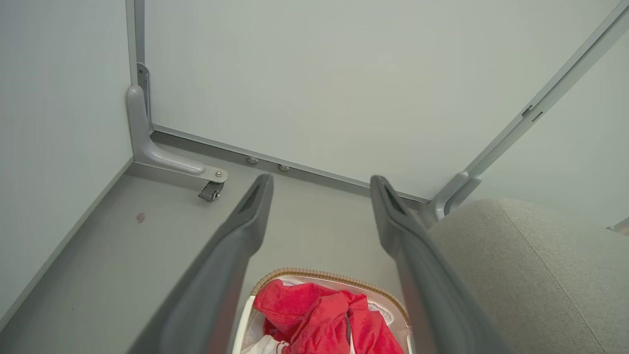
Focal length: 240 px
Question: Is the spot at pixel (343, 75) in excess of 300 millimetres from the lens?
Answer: Yep.

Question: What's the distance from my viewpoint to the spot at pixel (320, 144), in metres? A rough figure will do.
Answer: The spot at pixel (320, 144) is at a depth of 0.71 metres.

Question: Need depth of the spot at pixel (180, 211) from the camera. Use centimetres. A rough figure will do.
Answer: The spot at pixel (180, 211) sits 58 centimetres from the camera.

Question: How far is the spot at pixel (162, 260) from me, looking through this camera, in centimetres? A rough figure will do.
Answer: The spot at pixel (162, 260) sits 48 centimetres from the camera.

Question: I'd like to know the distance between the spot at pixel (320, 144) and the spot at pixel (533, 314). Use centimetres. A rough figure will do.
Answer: The actual distance between the spot at pixel (320, 144) and the spot at pixel (533, 314) is close to 57 centimetres.

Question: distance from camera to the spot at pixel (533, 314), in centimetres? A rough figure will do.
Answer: The z-distance from the camera to the spot at pixel (533, 314) is 36 centimetres.

